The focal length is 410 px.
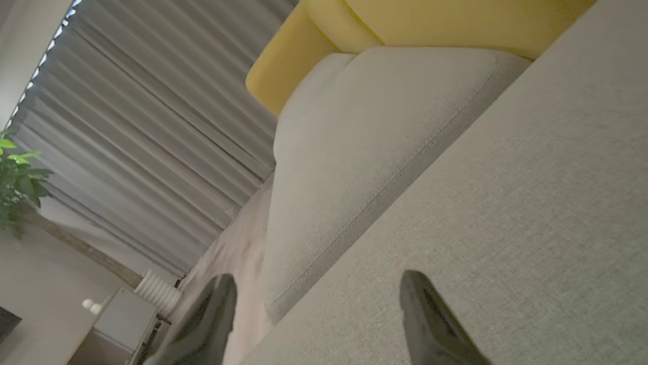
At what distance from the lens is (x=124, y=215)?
3821 mm

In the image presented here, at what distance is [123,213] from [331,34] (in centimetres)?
267.1

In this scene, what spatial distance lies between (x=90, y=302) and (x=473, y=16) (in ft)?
10.24

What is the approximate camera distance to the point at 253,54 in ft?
11.63

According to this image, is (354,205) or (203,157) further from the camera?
(203,157)

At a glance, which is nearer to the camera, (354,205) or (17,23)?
(354,205)

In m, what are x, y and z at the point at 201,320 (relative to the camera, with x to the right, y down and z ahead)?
(-0.027, 0.030, 0.084)

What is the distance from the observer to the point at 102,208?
3.79 meters

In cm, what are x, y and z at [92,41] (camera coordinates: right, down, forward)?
(-187.2, -112.5, 344.2)

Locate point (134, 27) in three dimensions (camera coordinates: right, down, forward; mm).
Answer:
(-1515, -1220, 3440)

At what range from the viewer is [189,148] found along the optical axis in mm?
3713

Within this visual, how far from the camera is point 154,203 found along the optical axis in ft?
12.51

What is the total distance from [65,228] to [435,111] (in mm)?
3641

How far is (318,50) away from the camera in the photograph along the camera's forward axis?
271.3 centimetres

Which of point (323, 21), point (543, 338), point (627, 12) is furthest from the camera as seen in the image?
point (323, 21)

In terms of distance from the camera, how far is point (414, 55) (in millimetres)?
881

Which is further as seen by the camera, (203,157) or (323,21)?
(203,157)

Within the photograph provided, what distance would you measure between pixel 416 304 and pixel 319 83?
76.58 inches

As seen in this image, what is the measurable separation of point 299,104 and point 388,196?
149.5cm

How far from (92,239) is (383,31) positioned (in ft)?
10.88

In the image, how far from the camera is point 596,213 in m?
0.21

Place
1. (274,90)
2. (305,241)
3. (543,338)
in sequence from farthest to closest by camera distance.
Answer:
(274,90) → (305,241) → (543,338)

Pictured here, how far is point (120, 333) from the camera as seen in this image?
100.94 inches
